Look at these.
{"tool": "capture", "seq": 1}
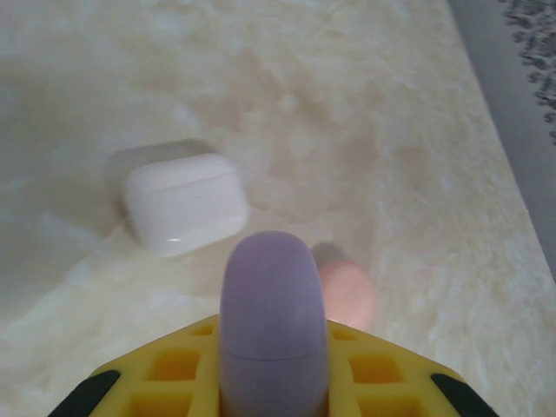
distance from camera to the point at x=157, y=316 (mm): 160
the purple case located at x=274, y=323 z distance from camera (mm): 57
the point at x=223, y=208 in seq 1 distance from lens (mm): 170
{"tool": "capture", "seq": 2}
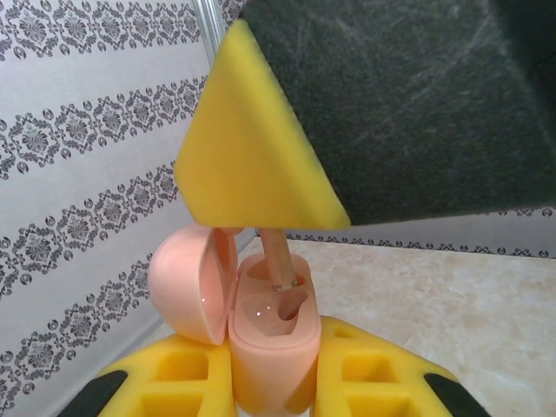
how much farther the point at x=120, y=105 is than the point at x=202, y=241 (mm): 481
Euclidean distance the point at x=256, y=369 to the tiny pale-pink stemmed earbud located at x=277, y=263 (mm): 25
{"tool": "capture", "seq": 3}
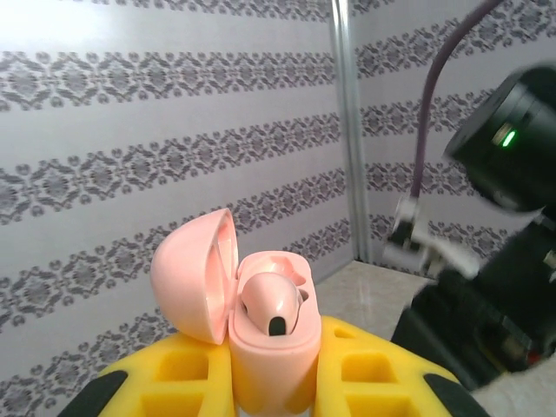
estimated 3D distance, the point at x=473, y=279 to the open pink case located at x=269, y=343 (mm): 212
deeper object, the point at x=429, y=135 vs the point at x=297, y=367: point at x=429, y=135
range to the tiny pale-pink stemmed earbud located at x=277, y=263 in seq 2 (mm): 82
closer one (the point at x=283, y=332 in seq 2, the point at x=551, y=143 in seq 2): point at x=551, y=143 in seq 2
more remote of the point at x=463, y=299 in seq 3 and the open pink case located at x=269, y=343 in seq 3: point at x=463, y=299 in seq 3
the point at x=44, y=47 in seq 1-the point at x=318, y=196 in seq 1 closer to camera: point at x=44, y=47 in seq 1
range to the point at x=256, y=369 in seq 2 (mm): 66
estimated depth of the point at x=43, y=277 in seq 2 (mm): 464
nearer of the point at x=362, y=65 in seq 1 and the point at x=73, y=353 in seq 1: point at x=73, y=353 in seq 1
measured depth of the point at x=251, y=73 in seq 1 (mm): 228
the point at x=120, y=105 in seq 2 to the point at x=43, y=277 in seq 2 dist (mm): 287
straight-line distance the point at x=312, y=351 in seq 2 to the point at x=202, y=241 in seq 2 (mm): 32
